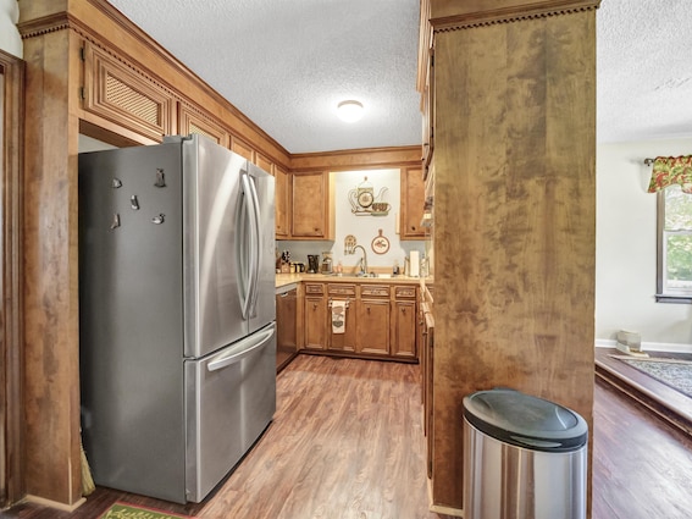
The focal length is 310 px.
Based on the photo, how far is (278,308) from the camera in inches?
127

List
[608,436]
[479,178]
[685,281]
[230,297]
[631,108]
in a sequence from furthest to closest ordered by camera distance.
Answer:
[685,281] → [631,108] → [608,436] → [230,297] → [479,178]

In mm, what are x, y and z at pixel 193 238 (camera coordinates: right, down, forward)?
(-739, -102, 1513)

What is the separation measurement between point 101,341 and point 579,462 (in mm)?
2191

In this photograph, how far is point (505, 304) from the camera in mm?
1408

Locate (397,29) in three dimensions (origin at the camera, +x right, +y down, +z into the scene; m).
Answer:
(0.30, -1.35, 1.81)

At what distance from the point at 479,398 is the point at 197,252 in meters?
1.45

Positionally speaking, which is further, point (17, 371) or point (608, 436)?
point (608, 436)

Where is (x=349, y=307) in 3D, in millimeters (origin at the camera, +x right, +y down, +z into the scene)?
(48, 572, 3731)

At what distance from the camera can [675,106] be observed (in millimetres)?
2892

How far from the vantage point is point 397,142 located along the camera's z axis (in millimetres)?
3712

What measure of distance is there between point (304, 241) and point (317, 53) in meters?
2.70

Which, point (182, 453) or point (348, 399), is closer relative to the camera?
point (182, 453)

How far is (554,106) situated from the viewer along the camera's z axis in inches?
52.6

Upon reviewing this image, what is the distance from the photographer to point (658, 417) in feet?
7.67

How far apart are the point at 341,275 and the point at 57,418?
310 centimetres

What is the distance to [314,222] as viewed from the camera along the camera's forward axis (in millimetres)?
4208

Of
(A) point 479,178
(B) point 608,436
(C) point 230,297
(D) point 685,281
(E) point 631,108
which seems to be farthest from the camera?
(D) point 685,281

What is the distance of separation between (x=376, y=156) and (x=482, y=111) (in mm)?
2635

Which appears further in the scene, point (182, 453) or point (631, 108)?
point (631, 108)

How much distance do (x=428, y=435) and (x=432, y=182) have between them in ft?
4.56

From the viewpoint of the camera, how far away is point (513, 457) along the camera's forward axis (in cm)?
112

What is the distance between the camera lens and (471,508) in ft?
4.13
